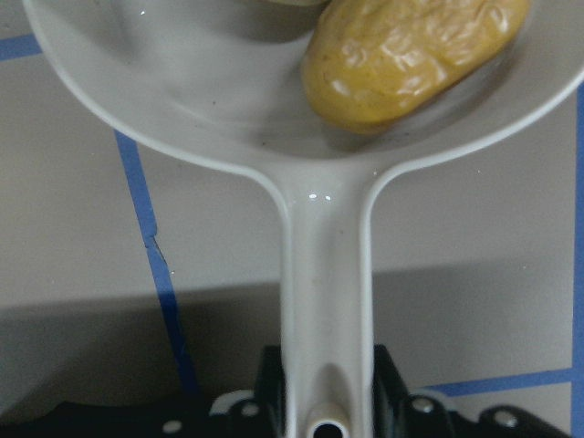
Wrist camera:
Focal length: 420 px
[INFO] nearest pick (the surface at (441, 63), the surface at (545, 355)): the surface at (441, 63)
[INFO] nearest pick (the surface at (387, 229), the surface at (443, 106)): the surface at (443, 106)
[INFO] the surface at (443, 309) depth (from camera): 25 centimeters
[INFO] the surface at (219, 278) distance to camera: 24 centimeters
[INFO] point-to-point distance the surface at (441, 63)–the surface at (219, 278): 16 centimeters
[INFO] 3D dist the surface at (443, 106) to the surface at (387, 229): 8 centimeters
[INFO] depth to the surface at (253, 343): 25 centimeters
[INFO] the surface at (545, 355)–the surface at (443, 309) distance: 7 centimeters
